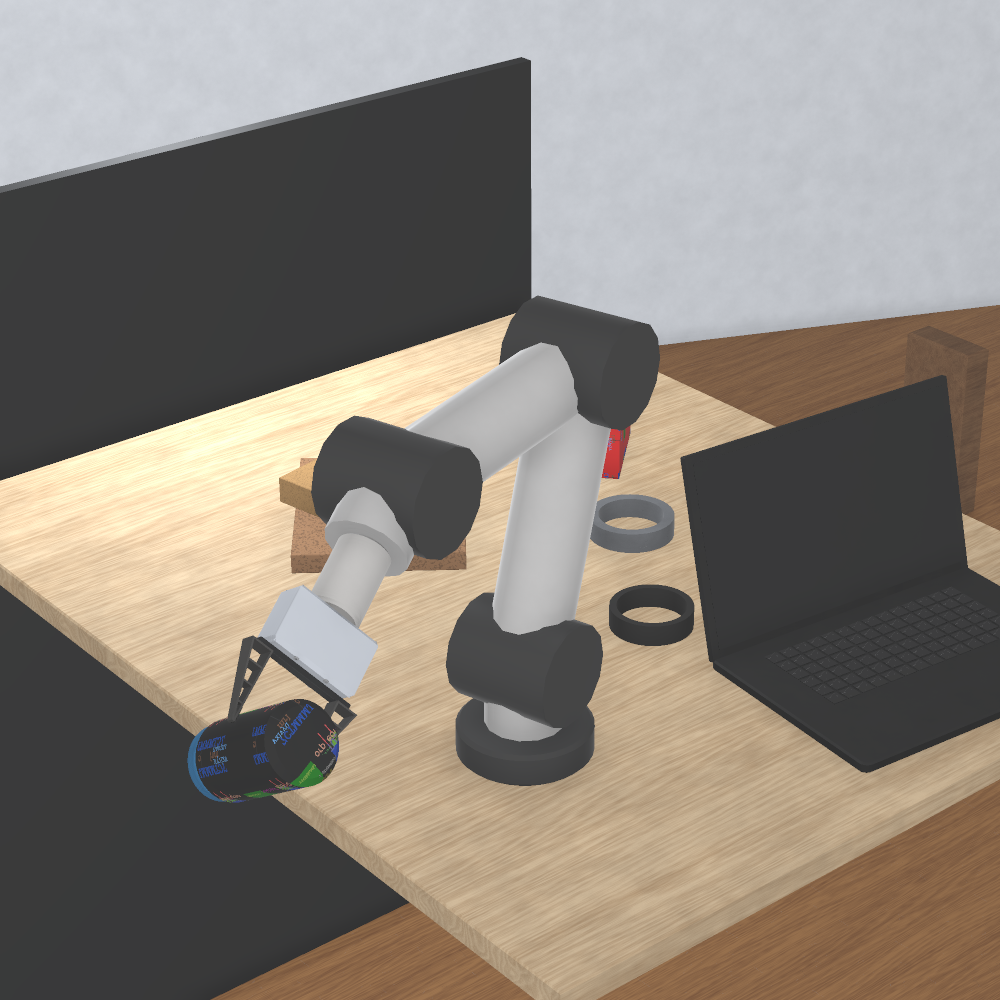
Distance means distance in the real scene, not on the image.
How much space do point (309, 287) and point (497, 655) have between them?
0.957 metres

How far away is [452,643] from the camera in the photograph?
229.1 cm

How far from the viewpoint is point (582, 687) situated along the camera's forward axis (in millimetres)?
2301

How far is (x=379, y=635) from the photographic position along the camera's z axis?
2555 mm

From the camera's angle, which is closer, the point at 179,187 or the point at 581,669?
the point at 581,669

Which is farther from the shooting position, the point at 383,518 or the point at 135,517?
the point at 135,517

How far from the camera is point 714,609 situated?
2.471 metres

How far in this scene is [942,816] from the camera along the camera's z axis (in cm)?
382.9

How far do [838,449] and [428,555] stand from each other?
2.020 feet

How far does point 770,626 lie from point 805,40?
3011 mm

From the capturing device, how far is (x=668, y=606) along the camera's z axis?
2.597 meters

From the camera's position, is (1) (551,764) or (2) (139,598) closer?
(1) (551,764)

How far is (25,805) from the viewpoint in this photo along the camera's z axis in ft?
10.149

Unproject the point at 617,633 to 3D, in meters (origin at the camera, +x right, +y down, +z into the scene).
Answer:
(0.125, 0.143, 2.546)

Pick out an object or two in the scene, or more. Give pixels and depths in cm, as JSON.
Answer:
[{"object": "laptop", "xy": [848, 576], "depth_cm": 256.3}]

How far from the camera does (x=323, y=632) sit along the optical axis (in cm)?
202.7

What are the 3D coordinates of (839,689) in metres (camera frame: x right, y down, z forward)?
(0.346, 0.193, 2.427)

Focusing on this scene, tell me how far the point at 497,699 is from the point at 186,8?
2.922 meters
